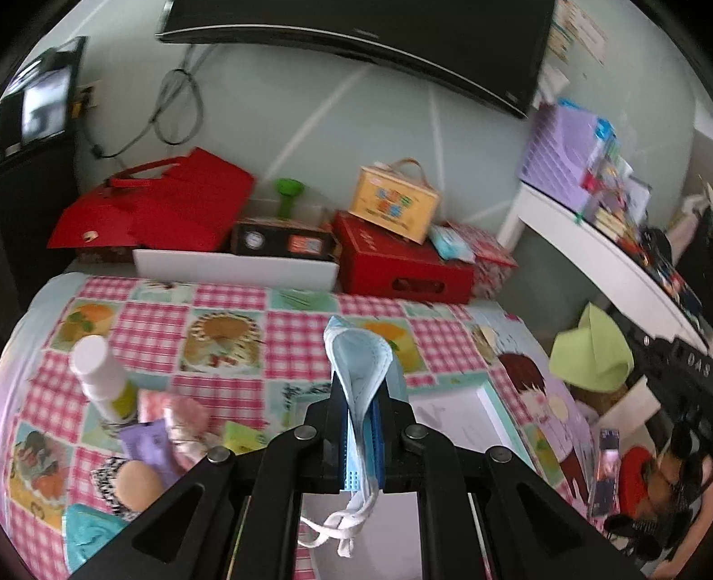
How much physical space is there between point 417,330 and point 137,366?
0.432 metres

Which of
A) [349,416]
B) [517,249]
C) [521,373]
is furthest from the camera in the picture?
[517,249]

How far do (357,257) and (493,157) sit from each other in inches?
22.59

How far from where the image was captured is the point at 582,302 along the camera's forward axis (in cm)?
127.8

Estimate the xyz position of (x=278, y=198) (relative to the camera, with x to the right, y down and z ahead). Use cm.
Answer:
(-20.7, -24.8, 69.6)

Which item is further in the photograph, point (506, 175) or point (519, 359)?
point (506, 175)

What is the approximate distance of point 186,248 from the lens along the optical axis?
42.2 cm

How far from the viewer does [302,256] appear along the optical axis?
489 millimetres

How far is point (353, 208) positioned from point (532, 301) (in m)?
1.019

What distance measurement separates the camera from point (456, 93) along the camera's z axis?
1.915 feet

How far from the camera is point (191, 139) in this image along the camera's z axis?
535mm

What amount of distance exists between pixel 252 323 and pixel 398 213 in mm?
425

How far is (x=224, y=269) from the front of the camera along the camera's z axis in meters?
0.448

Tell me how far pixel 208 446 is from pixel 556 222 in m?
0.858

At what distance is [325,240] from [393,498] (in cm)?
41.8

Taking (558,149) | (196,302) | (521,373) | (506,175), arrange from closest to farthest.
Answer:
(196,302), (521,373), (558,149), (506,175)

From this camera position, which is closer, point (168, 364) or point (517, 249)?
point (168, 364)

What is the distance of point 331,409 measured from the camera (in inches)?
3.27

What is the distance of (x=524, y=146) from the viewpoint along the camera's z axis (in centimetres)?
69.2

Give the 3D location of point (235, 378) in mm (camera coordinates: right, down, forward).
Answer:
(-147, 105, 300)

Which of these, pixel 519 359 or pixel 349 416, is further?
pixel 519 359

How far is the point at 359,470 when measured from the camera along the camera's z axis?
0.284ft

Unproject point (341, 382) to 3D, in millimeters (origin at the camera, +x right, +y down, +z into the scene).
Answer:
(-5, 32, 93)
